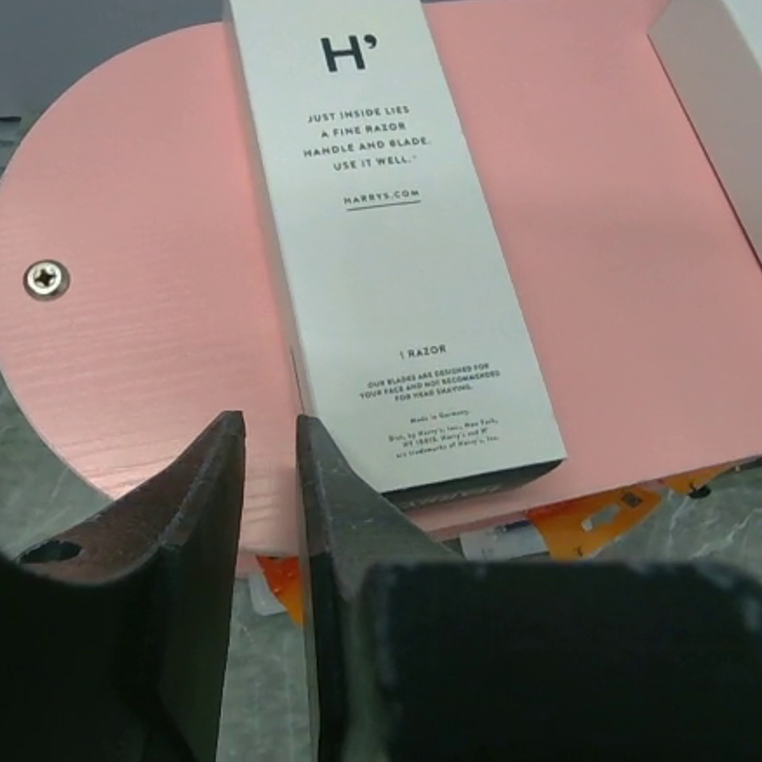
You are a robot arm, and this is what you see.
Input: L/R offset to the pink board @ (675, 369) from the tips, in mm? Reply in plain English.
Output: The side offset from the fingertips to the pink board @ (675, 369) works out to 119 mm to the right.
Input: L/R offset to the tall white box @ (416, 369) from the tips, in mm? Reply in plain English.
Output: The side offset from the fingertips to the tall white box @ (416, 369) works out to 34 mm to the right.
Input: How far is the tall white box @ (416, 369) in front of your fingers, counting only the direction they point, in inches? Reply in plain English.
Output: Looking down the gripper's axis, the fingertips are behind the tall white box @ (416, 369) by 0.7 in.
